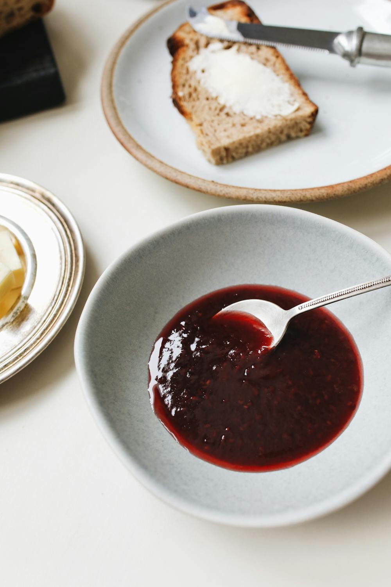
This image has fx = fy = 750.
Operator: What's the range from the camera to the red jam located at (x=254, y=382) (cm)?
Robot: 31.7 centimetres
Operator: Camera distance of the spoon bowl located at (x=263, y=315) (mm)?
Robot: 336 millimetres
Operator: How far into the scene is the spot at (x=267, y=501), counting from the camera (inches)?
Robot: 11.3 inches
